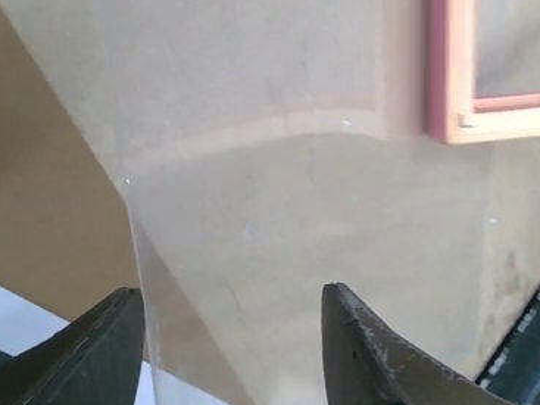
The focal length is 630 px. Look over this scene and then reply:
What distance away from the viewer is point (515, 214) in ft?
1.416

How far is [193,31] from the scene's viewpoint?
22.4 centimetres

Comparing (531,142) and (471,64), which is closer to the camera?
(471,64)

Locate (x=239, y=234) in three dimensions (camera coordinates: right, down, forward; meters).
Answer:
(-0.013, 0.013, 0.257)

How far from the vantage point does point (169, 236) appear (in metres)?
0.233

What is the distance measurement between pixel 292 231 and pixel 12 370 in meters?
0.193

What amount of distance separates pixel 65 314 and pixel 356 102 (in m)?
0.161

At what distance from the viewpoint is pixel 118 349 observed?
114 millimetres

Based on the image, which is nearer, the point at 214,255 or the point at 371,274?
the point at 214,255

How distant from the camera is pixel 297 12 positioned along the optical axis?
0.846ft

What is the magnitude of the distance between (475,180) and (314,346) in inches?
6.11

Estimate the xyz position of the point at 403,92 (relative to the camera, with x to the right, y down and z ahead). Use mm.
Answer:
(67, -55, 318)

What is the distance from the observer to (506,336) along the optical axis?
0.461m

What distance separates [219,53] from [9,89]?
0.081 meters

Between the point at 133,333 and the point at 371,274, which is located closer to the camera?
the point at 133,333

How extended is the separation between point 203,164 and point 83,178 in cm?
5.0

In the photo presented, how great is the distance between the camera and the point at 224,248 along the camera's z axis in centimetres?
25.3

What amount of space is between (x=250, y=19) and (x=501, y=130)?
0.180 metres

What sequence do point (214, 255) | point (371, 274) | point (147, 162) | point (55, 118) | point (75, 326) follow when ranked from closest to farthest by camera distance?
point (75, 326) < point (55, 118) < point (147, 162) < point (214, 255) < point (371, 274)

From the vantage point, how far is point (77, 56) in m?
0.196

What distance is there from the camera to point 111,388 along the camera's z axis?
109 mm

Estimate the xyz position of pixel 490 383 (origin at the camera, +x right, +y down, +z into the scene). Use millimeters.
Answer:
(155, 127, 447)

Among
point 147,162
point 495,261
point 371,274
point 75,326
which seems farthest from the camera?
point 495,261
